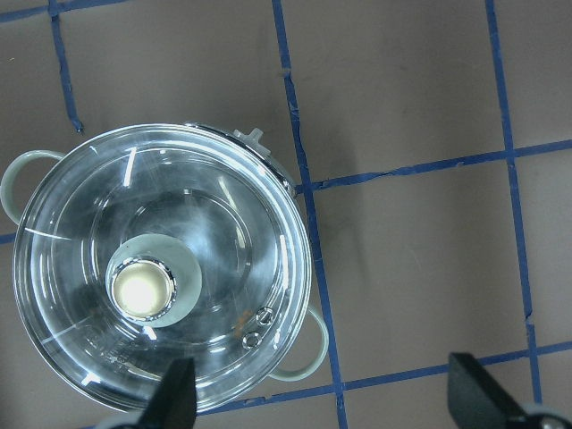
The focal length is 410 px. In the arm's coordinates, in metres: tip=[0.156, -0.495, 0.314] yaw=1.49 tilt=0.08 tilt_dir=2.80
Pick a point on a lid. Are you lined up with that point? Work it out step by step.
Lid: pixel (183, 183)
Where the gripper would land: (298, 282)
Offset right in the image ~ -0.107 m
Offset up in the image ~ 0.088 m
Image right, in the arm's axes = (cos(yaw), sin(yaw)) = (cos(1.49), sin(1.49)) = (0.081, 0.997)
Image up, in the arm's axes = (-sin(yaw), cos(yaw)) = (-0.997, 0.081)
Move = offset right * image right + offset up * image up = -0.107 * (0.081, 0.997) + 0.088 * (-0.997, 0.081) = (-0.096, -0.100) m
Target = tip + move = (0.156, -0.495) + (-0.096, -0.100) = (0.060, -0.595) m
Distance to move = sqrt((-0.096)**2 + (-0.100)**2) = 0.139 m
Lined up (within 0.02 m)? 0.139 >= 0.02, so no
